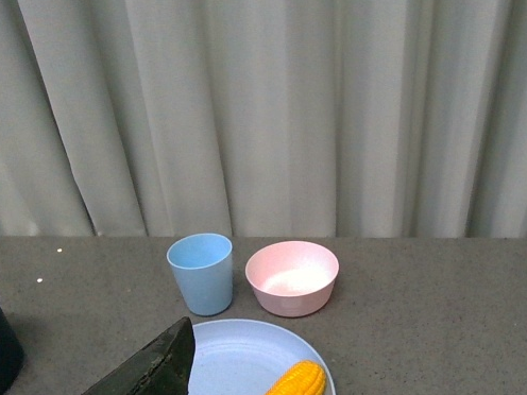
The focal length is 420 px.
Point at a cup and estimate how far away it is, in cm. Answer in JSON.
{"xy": [201, 257], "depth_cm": 55.9}
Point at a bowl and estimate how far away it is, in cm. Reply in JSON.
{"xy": [290, 275], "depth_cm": 60.5}
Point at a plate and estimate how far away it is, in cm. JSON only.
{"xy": [243, 355], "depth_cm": 47.2}
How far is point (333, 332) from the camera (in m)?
0.509
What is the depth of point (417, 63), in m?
0.587
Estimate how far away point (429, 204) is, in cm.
70.4
